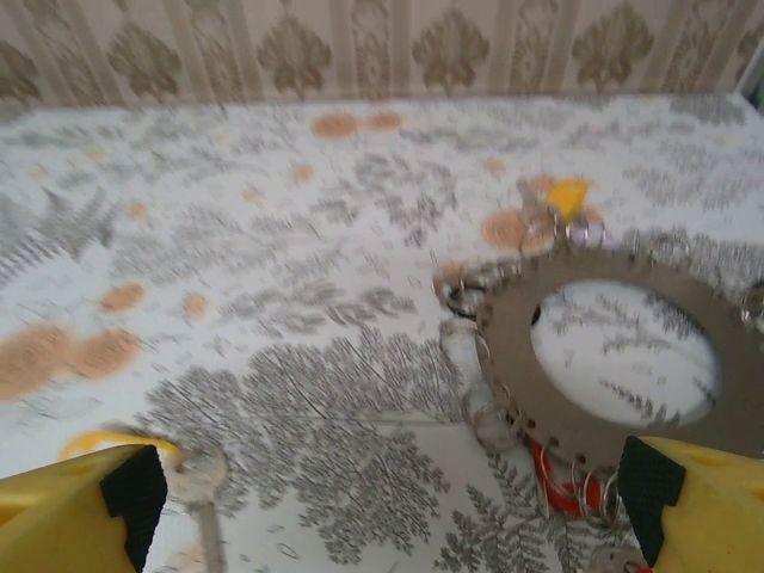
A rangefinder aimed at the yellow tag at (x=567, y=195) accidentally measured the loose key at (x=197, y=479) instead. Is the resulting reading for the yellow tag at (x=567, y=195) too high or too low?
too low
Viewed in portrait after an anticlockwise quarter-turn, does the loose key at (x=197, y=479) lie toward the bottom or top?
bottom
Advising a photographer using on-camera flash on two matching objects: which risks being overexposed, the red tag at (x=547, y=472) or the yellow tag at (x=567, y=195)?
the red tag
To make the yellow tag at (x=567, y=195) bump the loose key at (x=197, y=479) by a sideways shove, should the shove go leftward or rightward, as the camera sees it?
leftward
